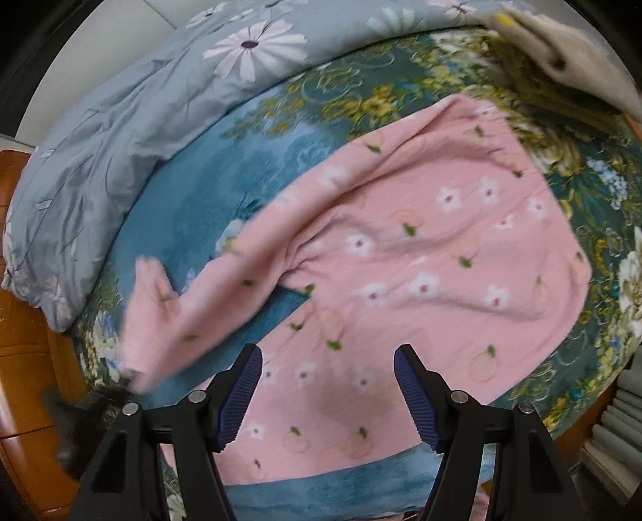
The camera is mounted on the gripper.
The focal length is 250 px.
Could you work out the distance between the surface at (492, 342) and the surface at (382, 71)? (in mm) about 453 millimetres
Which of the surface at (507, 328) and the surface at (382, 71) is at the front, depth-wise? the surface at (507, 328)
please estimate depth for the surface at (480, 173)
(in mm) about 250 millimetres
Distance of the surface at (507, 328) relative to the surface at (514, 228)? (in mm) about 125 millimetres
The surface at (514, 228) is how far from the camera? (in mm) about 237 millimetres
